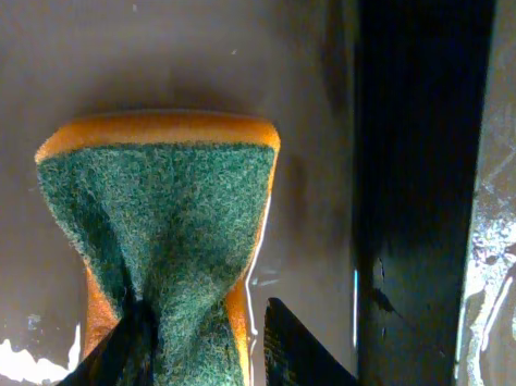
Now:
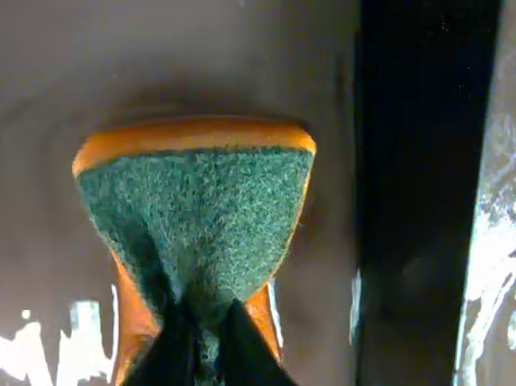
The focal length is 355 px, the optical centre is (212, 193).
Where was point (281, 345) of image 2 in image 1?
hidden
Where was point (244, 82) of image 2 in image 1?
[241, 77]
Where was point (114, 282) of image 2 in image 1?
hidden
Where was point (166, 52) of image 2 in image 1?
[162, 49]
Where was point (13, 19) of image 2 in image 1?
[9, 19]
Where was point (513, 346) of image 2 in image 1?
out of view
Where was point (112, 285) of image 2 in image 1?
hidden
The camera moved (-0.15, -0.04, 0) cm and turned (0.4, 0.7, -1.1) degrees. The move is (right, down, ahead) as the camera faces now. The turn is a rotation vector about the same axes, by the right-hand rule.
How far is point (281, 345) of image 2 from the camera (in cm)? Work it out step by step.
Match in image 1: hidden, so can't triangulate
Depth: about 11.9 cm
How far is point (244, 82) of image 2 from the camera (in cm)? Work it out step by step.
Match in image 1: (241, 77)
Lens distortion: small
Without the rotation = (241, 77) rotated by (-0.4, -0.7, 1.1) degrees = (239, 80)
Shift in x = 239 - 244 = -5 px, too small to triangulate
Depth: about 9.6 cm
